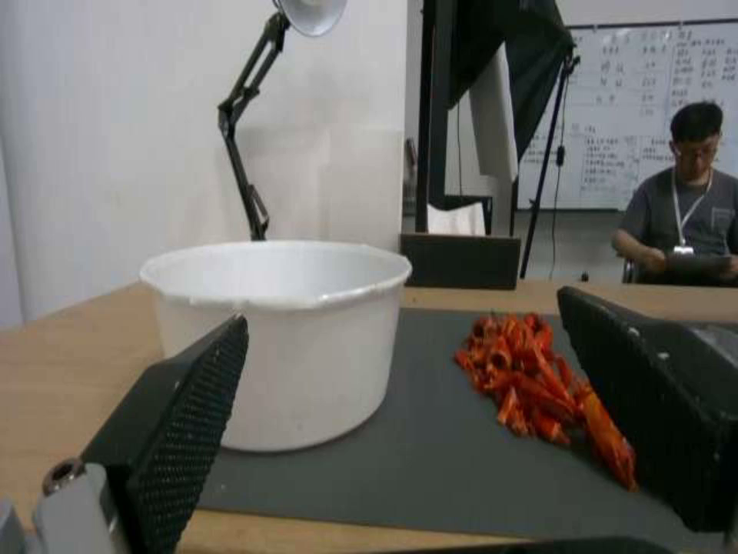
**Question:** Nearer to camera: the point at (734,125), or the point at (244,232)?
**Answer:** Comparing how far the point at (734,125) and the point at (244,232) are from the camera, the nearer is the point at (244,232).

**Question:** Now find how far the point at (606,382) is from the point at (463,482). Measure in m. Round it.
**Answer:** The point at (463,482) and the point at (606,382) sit about 0.16 metres from each other.

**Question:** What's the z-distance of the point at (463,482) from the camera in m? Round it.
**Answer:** The distance from the camera to the point at (463,482) is 0.24 metres.

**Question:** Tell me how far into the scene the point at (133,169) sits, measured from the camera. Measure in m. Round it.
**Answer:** Along the camera's viewing axis, the point at (133,169) is 0.86 metres out.

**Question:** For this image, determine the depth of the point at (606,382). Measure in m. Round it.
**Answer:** The point at (606,382) sits 0.09 metres from the camera.

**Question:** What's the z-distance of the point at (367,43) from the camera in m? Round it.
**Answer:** From the look of it, the point at (367,43) is 0.77 metres from the camera.

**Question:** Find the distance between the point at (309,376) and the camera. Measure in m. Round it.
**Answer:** From the viewpoint of this photo, the point at (309,376) is 0.25 metres away.

